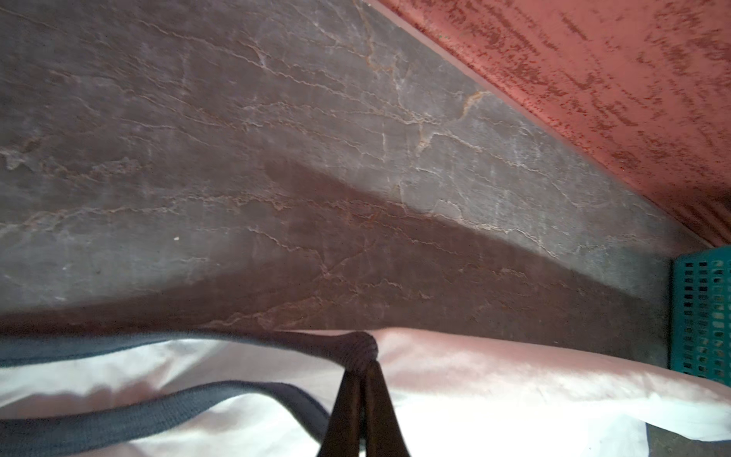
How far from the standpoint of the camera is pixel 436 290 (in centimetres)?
22.1

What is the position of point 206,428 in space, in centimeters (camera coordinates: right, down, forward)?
(-8.8, 10.4, 14.4)

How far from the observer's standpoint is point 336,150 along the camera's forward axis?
0.196 m

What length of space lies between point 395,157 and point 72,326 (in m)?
0.218

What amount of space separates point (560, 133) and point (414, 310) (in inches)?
10.87

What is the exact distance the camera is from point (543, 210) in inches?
11.35

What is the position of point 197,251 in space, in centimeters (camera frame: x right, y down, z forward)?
(-10.0, 1.3, 15.4)

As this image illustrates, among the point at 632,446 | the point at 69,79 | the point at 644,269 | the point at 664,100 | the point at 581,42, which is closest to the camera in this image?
the point at 69,79

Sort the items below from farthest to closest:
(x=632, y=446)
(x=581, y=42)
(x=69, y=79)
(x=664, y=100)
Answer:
(x=632, y=446) > (x=664, y=100) > (x=581, y=42) > (x=69, y=79)

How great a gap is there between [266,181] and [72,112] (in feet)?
0.334

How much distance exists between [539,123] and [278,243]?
1.019 feet

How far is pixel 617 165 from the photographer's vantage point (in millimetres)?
358

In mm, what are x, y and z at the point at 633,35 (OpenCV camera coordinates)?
(222, -150, 219)

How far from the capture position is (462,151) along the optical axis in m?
0.248

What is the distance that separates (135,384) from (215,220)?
8.9 cm

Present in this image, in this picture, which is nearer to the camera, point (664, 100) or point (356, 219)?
point (356, 219)

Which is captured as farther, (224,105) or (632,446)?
(632,446)

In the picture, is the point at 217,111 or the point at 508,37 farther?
the point at 508,37

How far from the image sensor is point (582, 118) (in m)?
0.311

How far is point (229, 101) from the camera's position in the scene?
0.169 m

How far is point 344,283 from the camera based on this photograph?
189mm

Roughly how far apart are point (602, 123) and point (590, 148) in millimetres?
34

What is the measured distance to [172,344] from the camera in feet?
0.473
